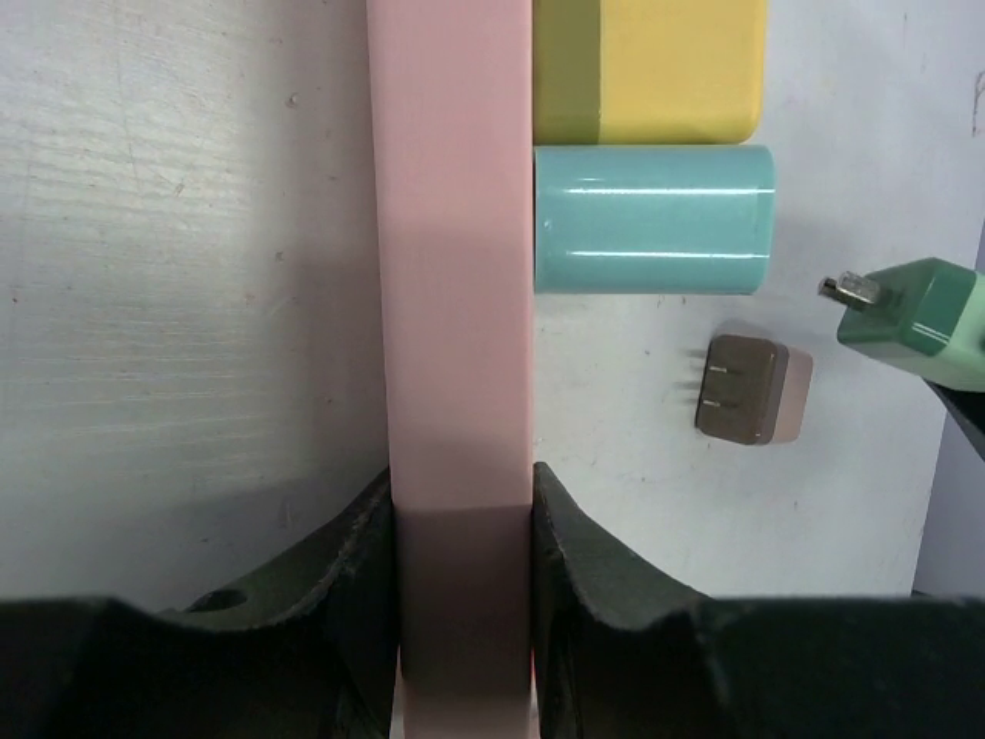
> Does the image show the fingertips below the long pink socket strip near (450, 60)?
Yes.
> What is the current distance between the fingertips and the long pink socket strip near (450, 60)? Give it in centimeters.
9.1 cm from the fingertips.
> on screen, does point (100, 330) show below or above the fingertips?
Point (100, 330) appears above the fingertips in the photo.
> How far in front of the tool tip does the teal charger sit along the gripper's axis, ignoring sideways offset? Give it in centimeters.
Approximately 1.5 cm.
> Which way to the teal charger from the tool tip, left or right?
Easy: right.
